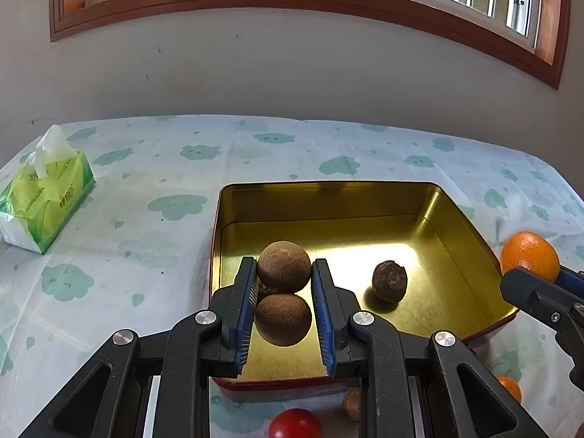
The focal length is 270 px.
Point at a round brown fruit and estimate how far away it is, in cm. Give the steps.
Location: (284, 266)
Edge pixels: (257, 266), (310, 266)
Apparent size = 310 - 257 = 53 px
True size ≈ 2.3 cm
Depth = focal length * true size / apparent size = 270 * 2.3 / 53 = 11.7 cm
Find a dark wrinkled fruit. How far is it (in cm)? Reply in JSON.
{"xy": [390, 280], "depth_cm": 20.4}
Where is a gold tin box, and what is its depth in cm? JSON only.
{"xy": [451, 249], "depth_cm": 25.1}
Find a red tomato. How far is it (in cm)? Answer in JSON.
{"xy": [295, 430], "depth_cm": 11.0}
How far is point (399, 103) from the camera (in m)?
0.60
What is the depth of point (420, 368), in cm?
6.2
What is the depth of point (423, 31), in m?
0.49
